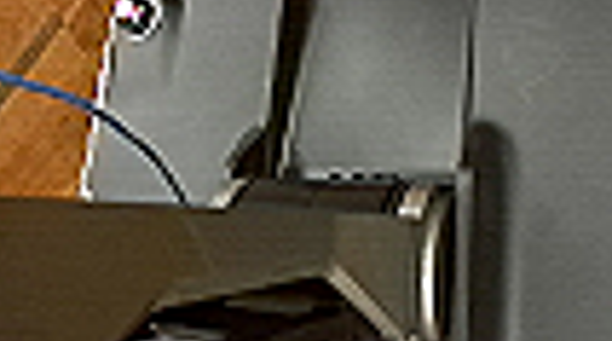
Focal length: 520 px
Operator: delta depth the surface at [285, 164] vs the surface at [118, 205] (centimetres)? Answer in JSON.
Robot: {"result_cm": 34.3}
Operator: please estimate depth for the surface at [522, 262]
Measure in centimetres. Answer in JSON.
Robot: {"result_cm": 36.4}
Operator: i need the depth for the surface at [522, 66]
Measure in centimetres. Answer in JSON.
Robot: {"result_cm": 39.2}
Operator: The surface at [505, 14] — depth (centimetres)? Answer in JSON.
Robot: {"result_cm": 40.5}
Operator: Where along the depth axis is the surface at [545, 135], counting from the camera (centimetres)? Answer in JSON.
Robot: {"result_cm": 37.6}
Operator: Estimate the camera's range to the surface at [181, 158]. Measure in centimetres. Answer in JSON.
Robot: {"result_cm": 54.1}
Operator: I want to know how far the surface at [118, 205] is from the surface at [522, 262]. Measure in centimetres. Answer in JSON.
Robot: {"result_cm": 29.8}
